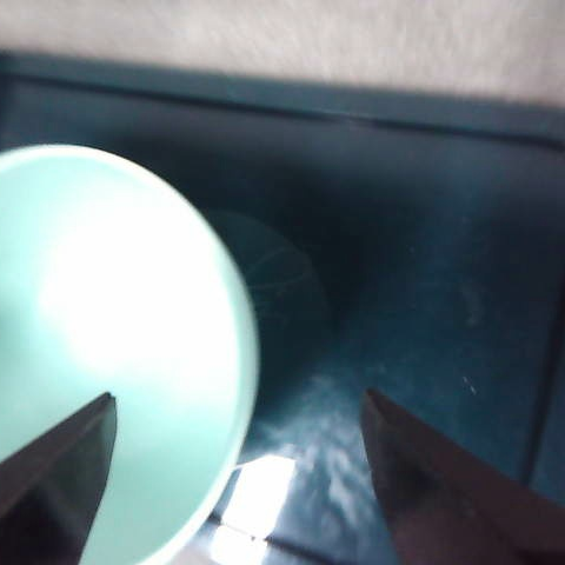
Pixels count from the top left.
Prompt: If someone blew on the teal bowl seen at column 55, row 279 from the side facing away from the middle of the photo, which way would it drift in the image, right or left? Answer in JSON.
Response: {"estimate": "right"}

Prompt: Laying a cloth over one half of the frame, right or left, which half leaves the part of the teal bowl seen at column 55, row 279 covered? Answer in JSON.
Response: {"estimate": "left"}

